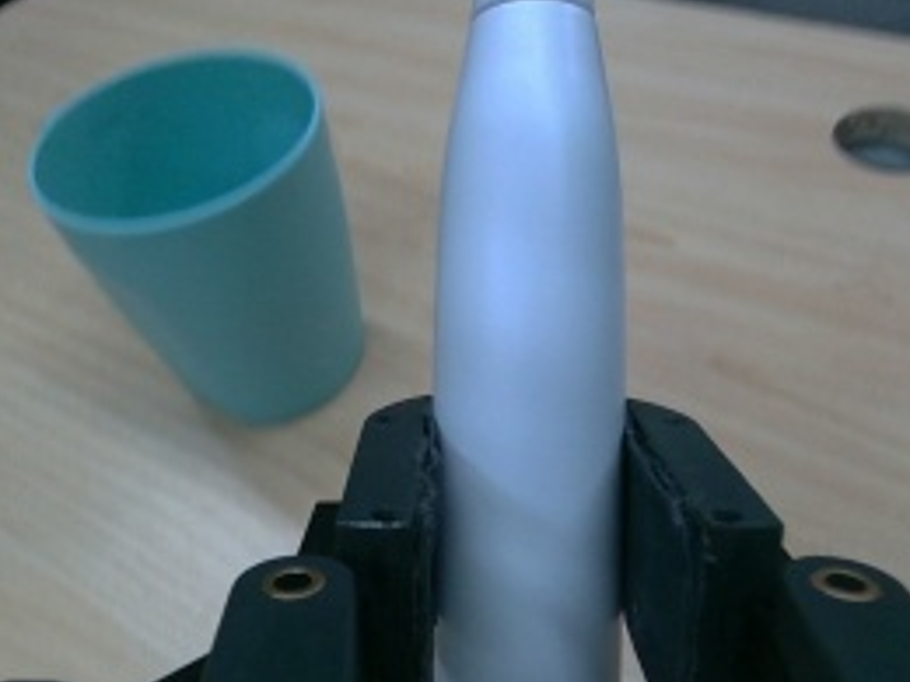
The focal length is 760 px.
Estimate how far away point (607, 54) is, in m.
0.403
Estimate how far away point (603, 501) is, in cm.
9.2
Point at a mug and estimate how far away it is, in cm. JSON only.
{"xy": [201, 253], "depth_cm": 20.1}
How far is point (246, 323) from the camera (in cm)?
22.9
